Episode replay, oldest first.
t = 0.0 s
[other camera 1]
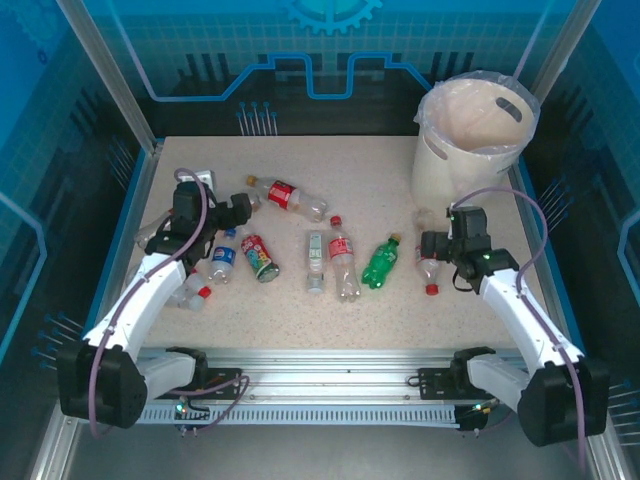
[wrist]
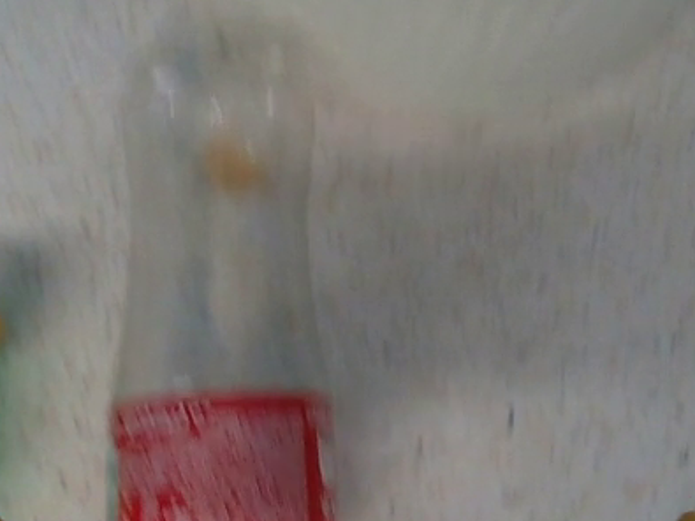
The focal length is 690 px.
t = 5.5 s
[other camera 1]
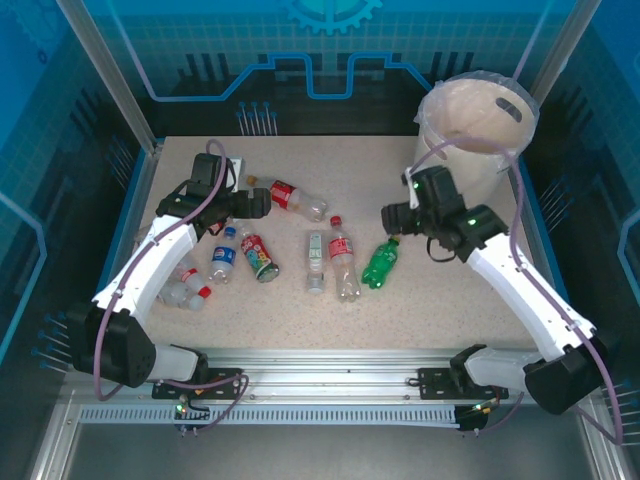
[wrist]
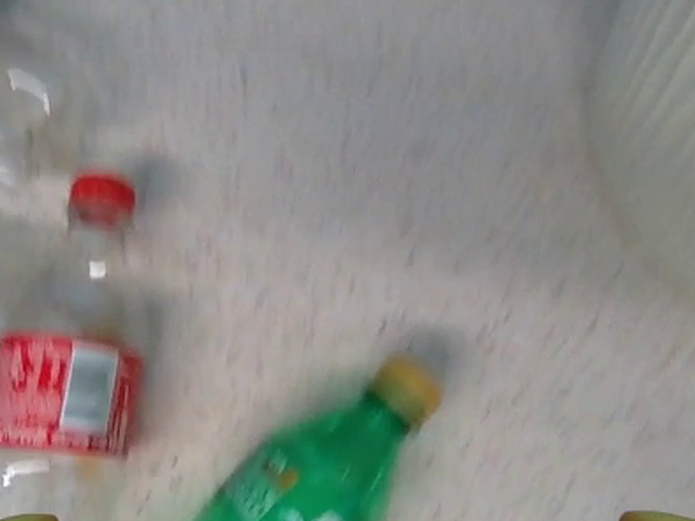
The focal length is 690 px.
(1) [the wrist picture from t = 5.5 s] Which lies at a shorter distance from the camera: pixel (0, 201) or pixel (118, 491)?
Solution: pixel (118, 491)
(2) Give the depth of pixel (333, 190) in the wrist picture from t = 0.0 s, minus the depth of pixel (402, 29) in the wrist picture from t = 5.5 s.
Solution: -14.2 centimeters
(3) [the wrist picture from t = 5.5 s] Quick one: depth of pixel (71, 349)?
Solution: 27.5 centimeters
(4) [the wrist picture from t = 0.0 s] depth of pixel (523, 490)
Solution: 22.1 centimeters
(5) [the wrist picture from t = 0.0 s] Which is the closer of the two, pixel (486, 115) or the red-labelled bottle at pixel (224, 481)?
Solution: the red-labelled bottle at pixel (224, 481)
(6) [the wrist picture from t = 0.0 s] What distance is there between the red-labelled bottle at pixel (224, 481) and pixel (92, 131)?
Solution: 15.3 centimeters
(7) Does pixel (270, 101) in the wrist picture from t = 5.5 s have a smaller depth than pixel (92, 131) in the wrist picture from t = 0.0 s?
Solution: no
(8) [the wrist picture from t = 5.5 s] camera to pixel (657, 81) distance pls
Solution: 25.0 centimeters
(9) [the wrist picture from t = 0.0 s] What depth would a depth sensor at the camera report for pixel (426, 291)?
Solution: 24.1 centimeters
